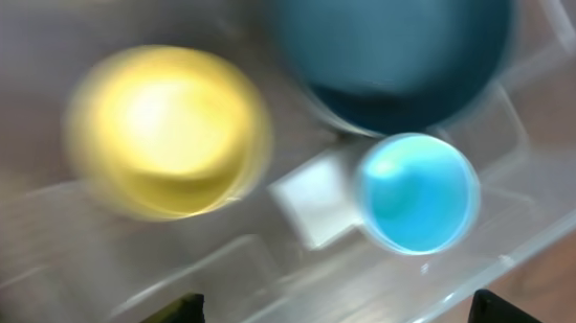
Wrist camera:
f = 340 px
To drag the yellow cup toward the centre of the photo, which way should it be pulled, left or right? right
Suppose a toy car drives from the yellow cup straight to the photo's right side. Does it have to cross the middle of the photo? yes
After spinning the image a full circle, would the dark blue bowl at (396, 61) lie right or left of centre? right
